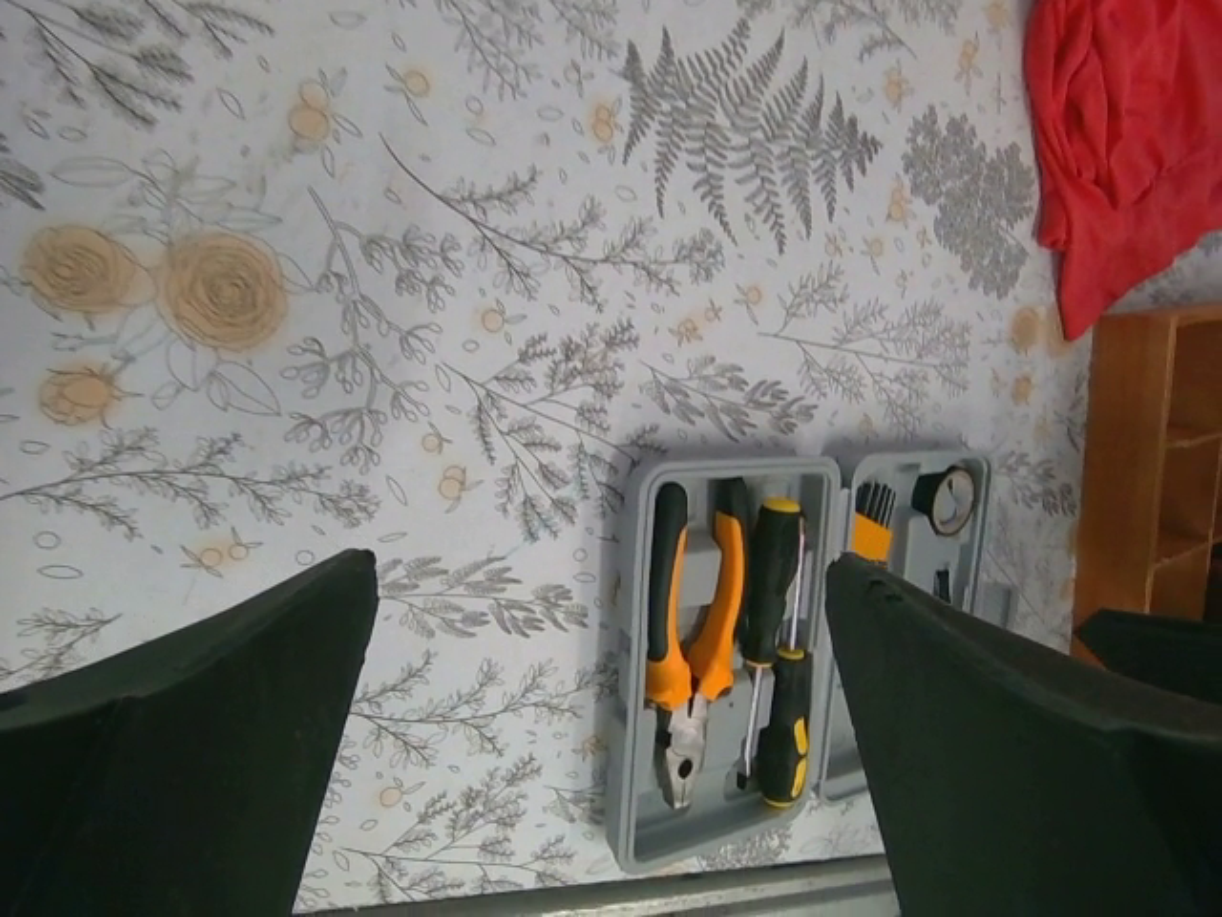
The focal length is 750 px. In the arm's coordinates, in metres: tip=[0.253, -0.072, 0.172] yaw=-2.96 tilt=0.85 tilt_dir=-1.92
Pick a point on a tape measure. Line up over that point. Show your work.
Tape measure: pixel (944, 497)
Going straight down, the gripper lands at: (391, 455)
Gap right in the image: about 0.309 m
Gap up in the image: about -0.046 m
Image right, in the arm's axes = (cos(yaw), sin(yaw)) = (cos(-2.96), sin(-2.96)) = (-0.984, -0.181)
Image up, in the arm's axes = (-sin(yaw), cos(yaw)) = (0.181, -0.984)
Move = gap right * image right + gap up * image up = 0.309 * (-0.984, -0.181) + (-0.046) * (0.181, -0.984) = (-0.312, -0.011) m
Goal = tip + move = (0.253, -0.072) + (-0.312, -0.011) = (-0.059, -0.083) m
Distance to move = sqrt((-0.312)^2 + (-0.011)^2) = 0.312 m
Already lined up (within 0.02 m)? 0.312 >= 0.02, so no
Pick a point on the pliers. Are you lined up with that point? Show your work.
Pliers: pixel (684, 682)
Going straight down, the gripper lands at: (391, 455)
Gap right in the image: about 0.123 m
Gap up in the image: about -0.113 m
Image right, in the arm's axes = (cos(yaw), sin(yaw)) = (cos(-2.96), sin(-2.96)) = (-0.984, -0.181)
Image up, in the arm's axes = (-sin(yaw), cos(yaw)) = (0.181, -0.984)
Move = gap right * image right + gap up * image up = 0.123 * (-0.984, -0.181) + (-0.113) * (0.181, -0.984) = (-0.141, 0.089) m
Goal = tip + move = (0.253, -0.072) + (-0.141, 0.089) = (0.112, 0.017) m
Distance to move = sqrt((-0.141)^2 + 0.089^2) = 0.167 m
Lined up (within 0.02 m)? 0.167 >= 0.02, so no
